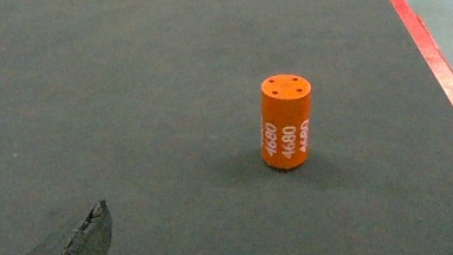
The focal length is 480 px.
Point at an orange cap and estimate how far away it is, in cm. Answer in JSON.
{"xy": [285, 121], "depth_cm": 41.5}
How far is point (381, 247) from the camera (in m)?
0.362
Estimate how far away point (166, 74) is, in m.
0.622
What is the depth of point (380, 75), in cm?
62.3
